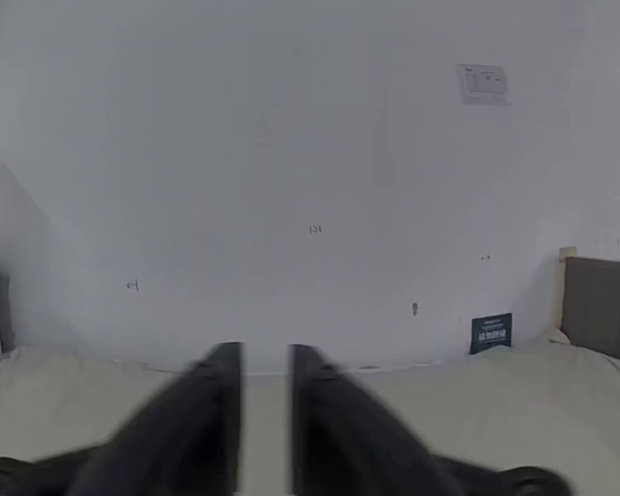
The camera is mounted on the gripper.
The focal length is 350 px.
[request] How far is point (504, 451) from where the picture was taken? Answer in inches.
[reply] 23.4 inches
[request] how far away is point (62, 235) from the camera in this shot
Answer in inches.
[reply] 44.9 inches
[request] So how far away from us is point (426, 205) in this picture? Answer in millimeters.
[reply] 1179 millimeters
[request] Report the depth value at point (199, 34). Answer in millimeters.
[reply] 1095 millimeters
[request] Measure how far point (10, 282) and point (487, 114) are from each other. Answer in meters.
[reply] 2.029 meters
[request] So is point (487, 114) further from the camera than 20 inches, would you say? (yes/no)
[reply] yes
